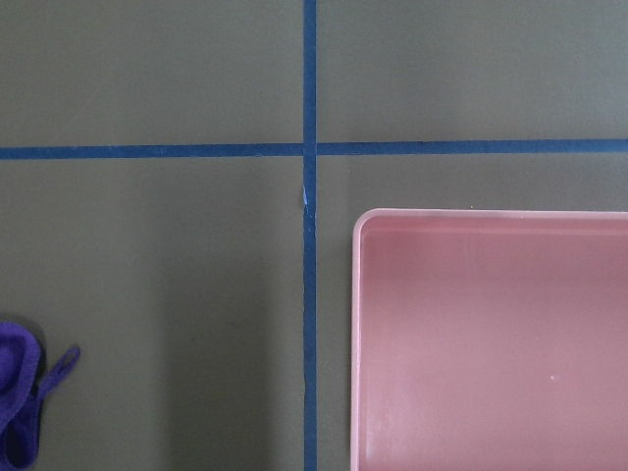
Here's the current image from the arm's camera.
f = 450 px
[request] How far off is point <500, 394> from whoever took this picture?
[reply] around 13.9 inches
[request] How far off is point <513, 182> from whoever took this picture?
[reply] around 13.9 inches
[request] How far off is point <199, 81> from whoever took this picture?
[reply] around 14.3 inches
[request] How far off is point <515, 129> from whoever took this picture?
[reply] around 13.9 inches
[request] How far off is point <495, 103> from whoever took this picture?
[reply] around 14.0 inches
